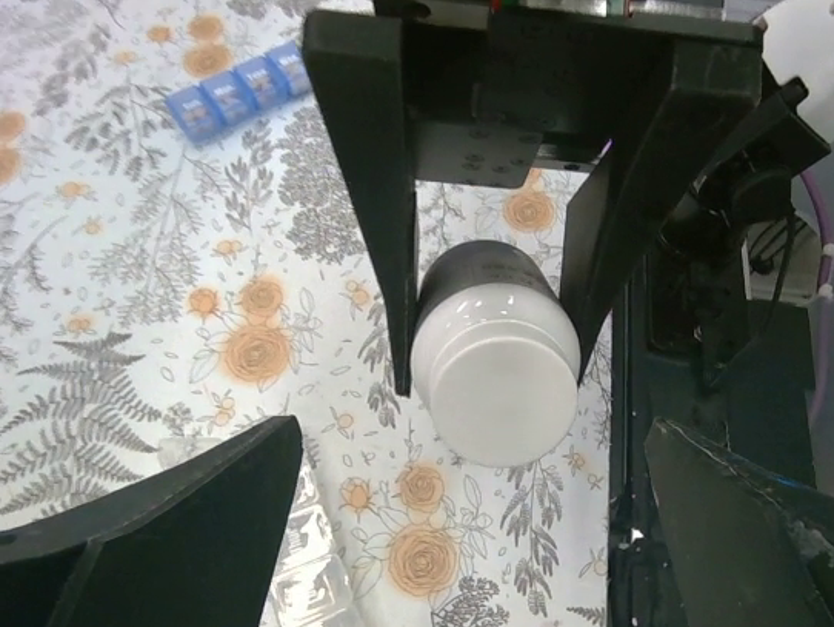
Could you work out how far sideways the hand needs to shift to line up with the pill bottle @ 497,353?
Lining my fingers up with the pill bottle @ 497,353 takes a sideways move of 0.006 m to the right.
